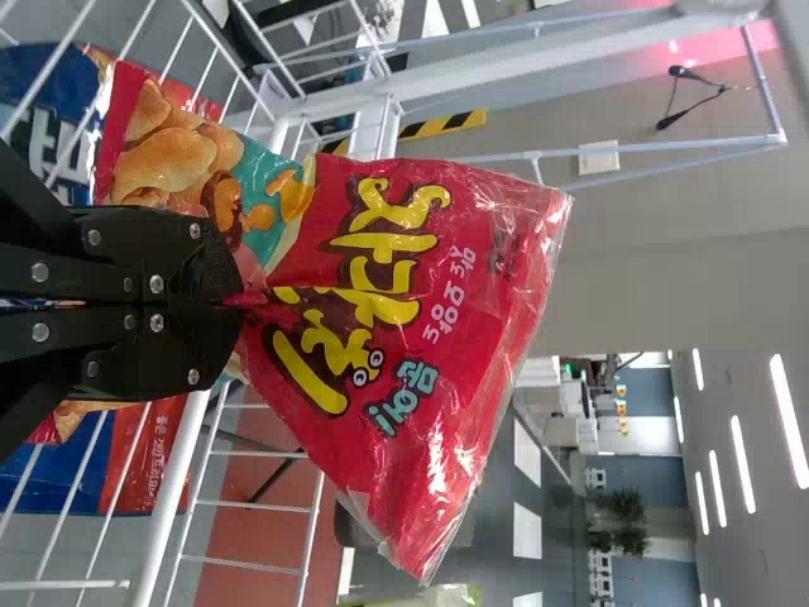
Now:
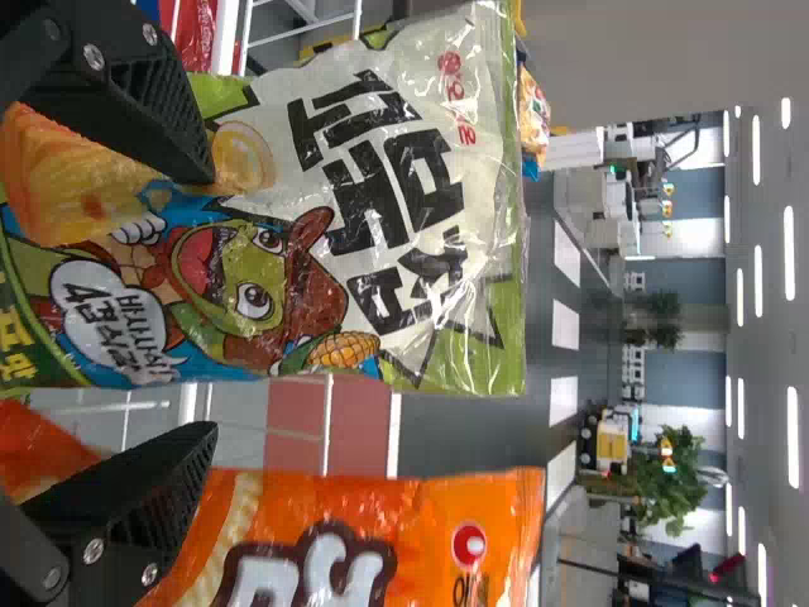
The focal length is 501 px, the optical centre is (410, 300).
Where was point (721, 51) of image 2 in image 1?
[659, 308]
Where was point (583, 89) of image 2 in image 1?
[539, 326]
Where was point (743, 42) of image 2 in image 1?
[677, 304]
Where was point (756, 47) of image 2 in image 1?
[688, 309]
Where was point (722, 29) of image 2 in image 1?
[658, 294]
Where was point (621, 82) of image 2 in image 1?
[573, 324]
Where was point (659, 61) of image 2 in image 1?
[606, 311]
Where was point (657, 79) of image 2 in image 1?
[606, 324]
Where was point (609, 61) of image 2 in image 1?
[562, 307]
